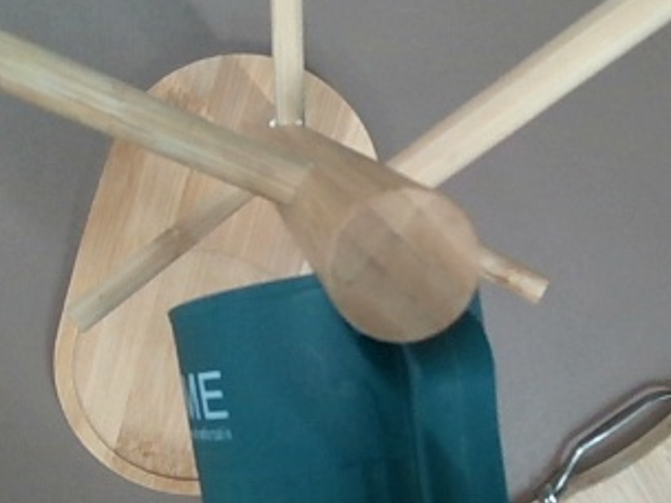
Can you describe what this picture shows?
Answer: A wooden stand with several pegs is seen from above on a grey surface, with a dark teal item bearing white lettering beside its post and part of a metal handle at the lower right.
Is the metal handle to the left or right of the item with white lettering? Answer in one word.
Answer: Right
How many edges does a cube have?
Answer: Twelve edges
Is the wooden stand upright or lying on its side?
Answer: It is upright
I need to know if pixel (352, 334) is closer than 90 millimeters to the camera. Return a boolean.
Answer: false
Is pixel (654, 283) farther from the camera than pixel (217, 371), or is it the other way around?
Answer: pixel (654, 283)
distance camera the point at (349, 477)
Answer: 176 millimeters
What is the distance between the camera and pixel (588, 466)?
Answer: 471 millimeters
